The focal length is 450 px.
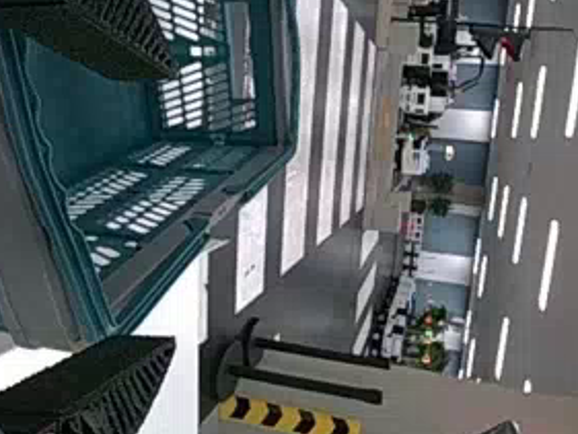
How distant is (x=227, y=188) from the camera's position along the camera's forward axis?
368 mm

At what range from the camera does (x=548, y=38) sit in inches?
287.31

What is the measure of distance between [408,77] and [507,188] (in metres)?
3.597

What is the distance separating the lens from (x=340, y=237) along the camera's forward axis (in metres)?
5.223

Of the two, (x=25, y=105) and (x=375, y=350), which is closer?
(x=25, y=105)

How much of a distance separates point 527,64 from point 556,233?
4885 millimetres

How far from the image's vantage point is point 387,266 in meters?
11.224

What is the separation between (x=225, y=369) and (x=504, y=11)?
13127 mm

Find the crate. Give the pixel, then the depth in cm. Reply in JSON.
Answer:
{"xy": [19, 221], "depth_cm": 19.3}

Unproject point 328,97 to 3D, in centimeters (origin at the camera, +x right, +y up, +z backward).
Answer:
(35.9, 107.3, -397.0)

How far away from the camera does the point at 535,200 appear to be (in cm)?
691.9

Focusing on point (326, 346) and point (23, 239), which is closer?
point (23, 239)

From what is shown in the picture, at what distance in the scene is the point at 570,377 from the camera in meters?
4.458

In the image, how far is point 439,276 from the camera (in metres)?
14.117

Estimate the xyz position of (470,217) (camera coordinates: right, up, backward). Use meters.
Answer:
(5.752, -0.002, -13.602)

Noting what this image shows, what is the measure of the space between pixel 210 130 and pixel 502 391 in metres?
2.946

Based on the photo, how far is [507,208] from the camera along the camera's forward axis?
9453 mm

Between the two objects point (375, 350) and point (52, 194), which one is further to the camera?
point (375, 350)
